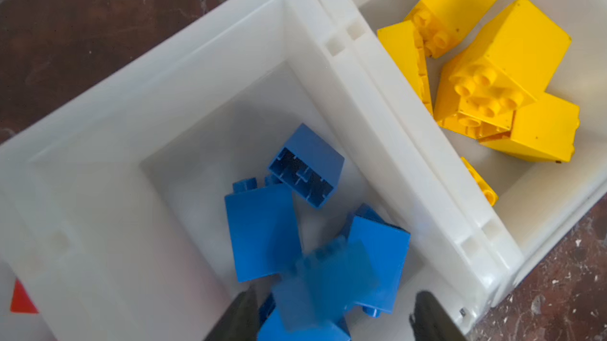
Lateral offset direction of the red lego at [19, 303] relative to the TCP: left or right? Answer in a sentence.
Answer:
With respect to the fingers, the red lego at [19, 303] is located on the left.
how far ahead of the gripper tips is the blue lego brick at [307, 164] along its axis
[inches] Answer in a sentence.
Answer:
The along-axis distance from the fingertips to the blue lego brick at [307, 164] works out to 2.6 in.
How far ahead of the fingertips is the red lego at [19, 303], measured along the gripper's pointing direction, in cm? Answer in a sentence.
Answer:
The along-axis distance from the fingertips to the red lego at [19, 303] works out to 4.3 cm.
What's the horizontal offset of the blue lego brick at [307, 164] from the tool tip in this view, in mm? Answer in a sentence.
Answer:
The lateral offset of the blue lego brick at [307, 164] from the gripper fingertips is 12 mm left.
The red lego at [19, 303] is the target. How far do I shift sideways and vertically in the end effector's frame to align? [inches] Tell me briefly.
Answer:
Move the gripper 5.9 in left and 2.1 in down.
